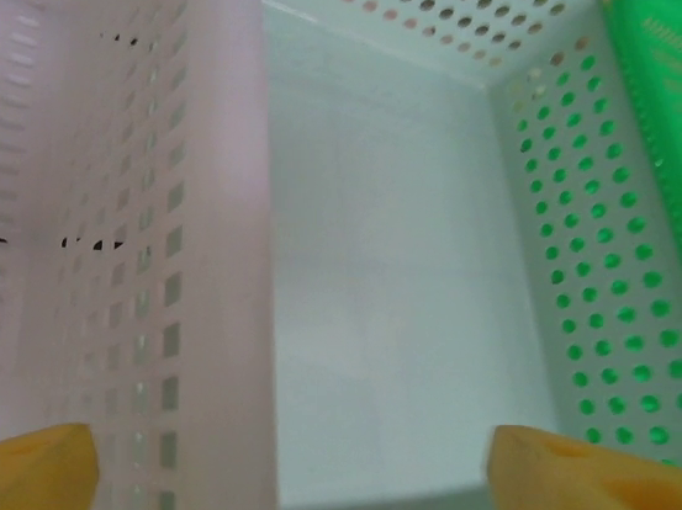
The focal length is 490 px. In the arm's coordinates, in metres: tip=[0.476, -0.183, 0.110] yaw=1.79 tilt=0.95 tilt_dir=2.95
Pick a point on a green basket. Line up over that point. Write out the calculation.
Green basket: at (645, 3)
Going straight down, the gripper lands at: (157, 454)
Offset right in the image ≈ 0.240 m
Offset up in the image ≈ 0.252 m
Image right, in the arm's axes = (cos(yaw), sin(yaw)) = (cos(1.79), sin(1.79)) = (-0.217, 0.976)
Image up, in the arm's axes = (-sin(yaw), cos(yaw)) = (-0.976, -0.217)
Move = offset right * image right + offset up * image up = 0.240 * (-0.217, 0.976) + 0.252 * (-0.976, -0.217) = (-0.298, 0.180) m
Target = tip + move = (0.476, -0.183) + (-0.298, 0.180) = (0.178, -0.003) m
Distance to move = sqrt((-0.298)^2 + 0.180^2) = 0.348 m
Lined up to begin with (within 0.02 m)? 0.348 >= 0.02, so no
